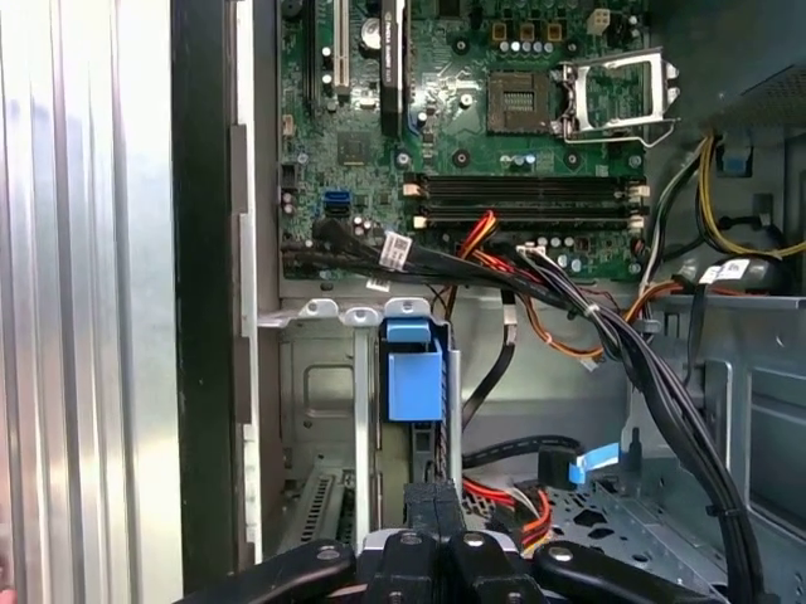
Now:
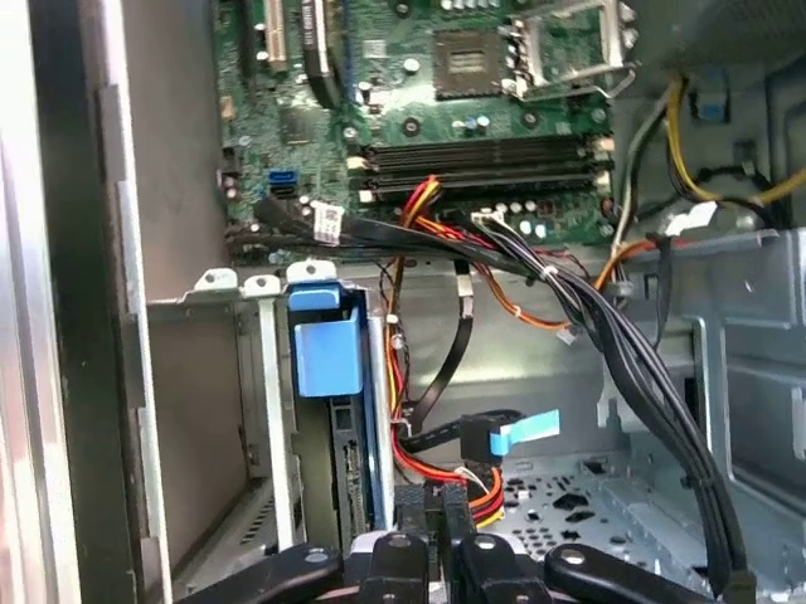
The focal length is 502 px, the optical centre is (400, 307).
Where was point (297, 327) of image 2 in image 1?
[391, 357]
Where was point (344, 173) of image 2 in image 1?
[395, 196]
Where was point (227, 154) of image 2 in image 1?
[287, 170]
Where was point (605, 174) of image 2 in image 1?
[640, 219]
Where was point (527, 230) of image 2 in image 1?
[563, 264]
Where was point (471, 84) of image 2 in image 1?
[521, 123]
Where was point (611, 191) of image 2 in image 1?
[641, 233]
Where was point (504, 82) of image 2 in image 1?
[551, 123]
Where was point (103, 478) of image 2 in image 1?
[212, 488]
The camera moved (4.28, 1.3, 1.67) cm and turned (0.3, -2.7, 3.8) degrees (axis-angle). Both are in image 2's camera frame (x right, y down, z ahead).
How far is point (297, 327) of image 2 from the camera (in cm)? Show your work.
In image 1: (391, 357)
Lens distortion: small
Corrected for the turn = (391, 357) rotated by (-0.3, 2.7, -3.8) degrees = (418, 359)
Shift in x = 418 − 297 = 121 px
Pixels from centre = 418 − 400 = 18 px
Depth = (focal length × move right − pixels from centre × move ahead) ÷ shift = (502 × 4.28 − 18 × 1.67) ÷ 121 = (2148.56 − 30.06) ÷ 121 = 2118.5 ÷ 121 = 17.5 cm
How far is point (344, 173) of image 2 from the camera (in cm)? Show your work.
In image 1: (395, 196)
Lens distortion: small
Corrected for the turn = (395, 196) rotated by (-0.3, 2.7, -3.8) degrees = (411, 199)
Shift in x = 411 − 344 = 67 px
Pixels from centre = 411 − 400 = 11 px
Depth = (focal length × move right − pixels from centre × move ahead) ÷ shift = (502 × 4.28 − 11 × 1.67) ÷ 67 = (2148.56 − 18.37) ÷ 67 = 2130.19 ÷ 67 = 31.8 cm
